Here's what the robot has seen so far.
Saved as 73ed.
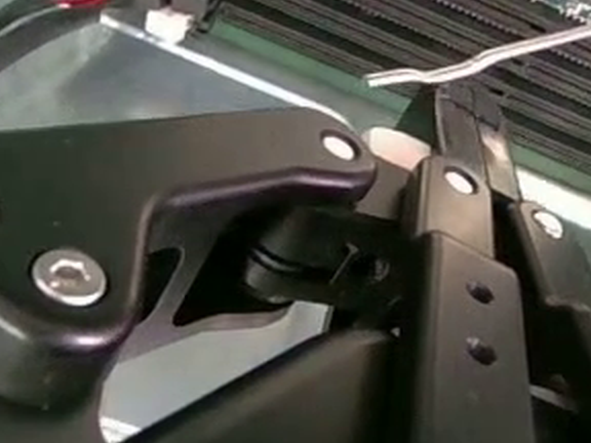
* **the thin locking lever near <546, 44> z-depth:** 0.170 metres
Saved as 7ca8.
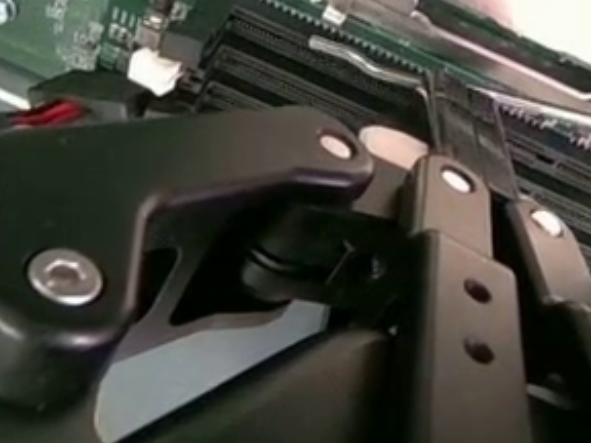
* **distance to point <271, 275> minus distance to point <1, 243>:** 0.035 metres
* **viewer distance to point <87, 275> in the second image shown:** 0.077 metres
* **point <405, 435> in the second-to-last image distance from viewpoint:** 0.071 metres
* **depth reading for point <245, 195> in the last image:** 0.099 metres
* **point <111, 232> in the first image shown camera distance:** 0.082 metres
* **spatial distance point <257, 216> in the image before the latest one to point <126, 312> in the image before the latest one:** 0.035 metres
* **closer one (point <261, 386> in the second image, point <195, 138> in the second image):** point <261, 386> in the second image
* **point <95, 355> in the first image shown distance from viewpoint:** 0.073 metres
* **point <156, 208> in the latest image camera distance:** 0.089 metres
